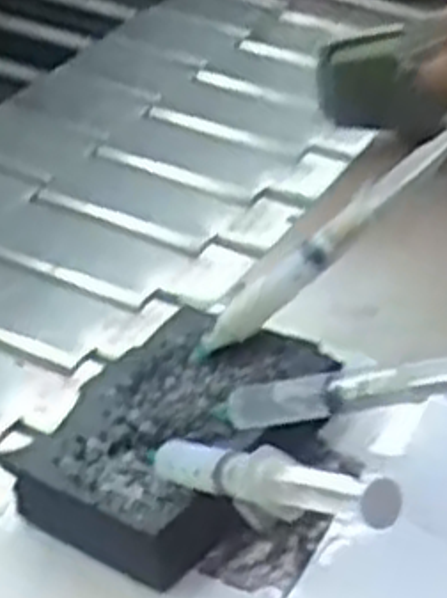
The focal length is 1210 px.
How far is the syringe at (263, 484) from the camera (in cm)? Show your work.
Edges: (155, 453), (399, 515)
True size: about 8.7 cm
Size in the image = sqrt((399 - 155)^2 + (515 - 453)^2) = 252 px
Depth = focal length * true size / size in the image = 1210 * 8.7 / 252 = 41.8 cm
